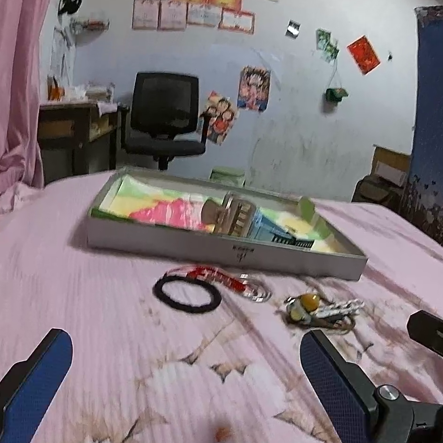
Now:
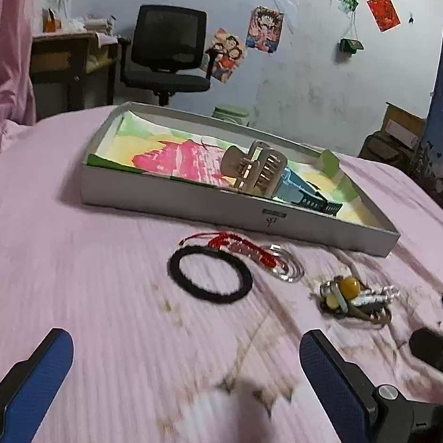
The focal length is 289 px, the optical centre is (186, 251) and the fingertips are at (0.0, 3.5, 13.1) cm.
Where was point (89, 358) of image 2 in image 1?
[86, 357]
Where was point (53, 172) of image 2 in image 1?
[62, 224]
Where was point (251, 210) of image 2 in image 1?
[223, 248]
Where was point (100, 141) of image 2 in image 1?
[102, 199]
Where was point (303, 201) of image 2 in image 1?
[275, 240]
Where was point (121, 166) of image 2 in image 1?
[119, 217]
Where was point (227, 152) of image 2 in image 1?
[205, 204]
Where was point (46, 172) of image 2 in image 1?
[57, 224]
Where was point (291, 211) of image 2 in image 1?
[258, 246]
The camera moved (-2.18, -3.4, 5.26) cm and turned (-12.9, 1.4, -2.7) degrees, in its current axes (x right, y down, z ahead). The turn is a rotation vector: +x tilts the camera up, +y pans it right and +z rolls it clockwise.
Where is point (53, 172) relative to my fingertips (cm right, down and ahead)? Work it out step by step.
In image 1: (62, 224)
Lens distortion: too large to triangulate
Depth ≈ 26.0 cm
Right of the camera ≈ -13.4 cm
Down from the camera ≈ -8.0 cm
Offset = (right, down, depth) − fingertips = (-13.4, -8.0, 26.0) − (0.0, 3.5, 13.1) = (-13.4, -11.5, 12.9) cm
Between the fingers? no
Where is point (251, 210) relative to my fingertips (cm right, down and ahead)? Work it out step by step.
In image 1: (223, 248)
Lens distortion: small
Without the rotation = (223, 248) rotated by (12.9, -1.4, 2.7) degrees = (218, 183)
Parallax in x = 218 − 251 = -33 px
Pixels from centre = 218 − 186 = 32 px
Depth = (focal length × move right − pixels from centre × move ahead) / parallax = (289 × (-2.18) − 32 × 5.26) / (-33) = (-630.02 − 168.32) / (-33) = -798.34 / (-33) = 24.2 cm
Right of the camera ≈ 5.6 cm
Down from the camera ≈ -3.6 cm
Offset = (right, down, depth) − fingertips = (5.6, -3.6, 24.2) − (0.0, 3.5, 13.1) = (5.6, -7.1, 11.1) cm
Between the fingers? no
